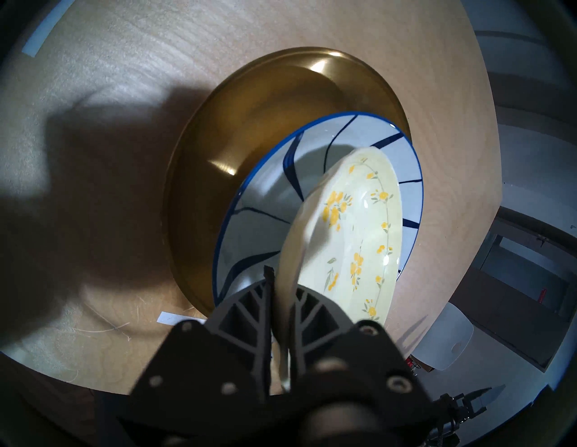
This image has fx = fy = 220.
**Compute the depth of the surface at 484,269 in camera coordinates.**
That's 4.051 m.

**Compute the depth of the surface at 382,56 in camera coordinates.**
That's 0.164 m.

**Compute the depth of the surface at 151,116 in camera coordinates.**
That's 0.108 m.

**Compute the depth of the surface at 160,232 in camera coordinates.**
That's 0.133 m.

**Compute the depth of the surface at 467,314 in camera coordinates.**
That's 2.857 m.

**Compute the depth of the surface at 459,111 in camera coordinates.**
That's 0.253 m.

